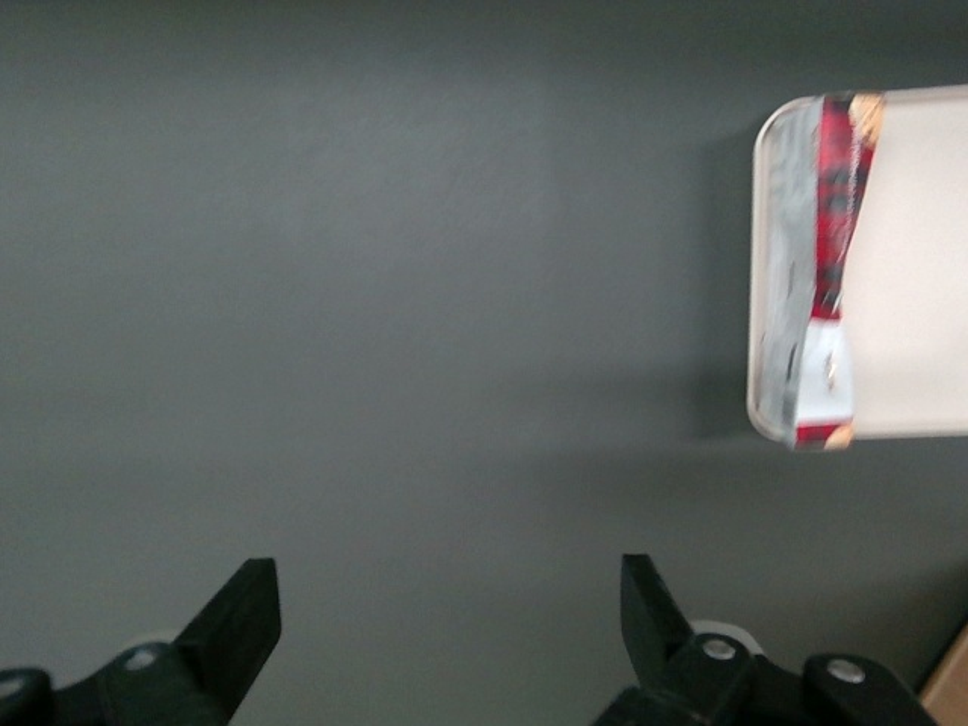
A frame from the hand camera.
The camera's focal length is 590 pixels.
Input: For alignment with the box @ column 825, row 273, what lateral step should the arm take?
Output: Right 24.9 cm.
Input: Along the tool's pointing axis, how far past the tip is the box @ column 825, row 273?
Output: About 25.9 cm.
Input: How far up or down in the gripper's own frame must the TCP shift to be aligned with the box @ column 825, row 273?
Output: Up 7.9 cm.
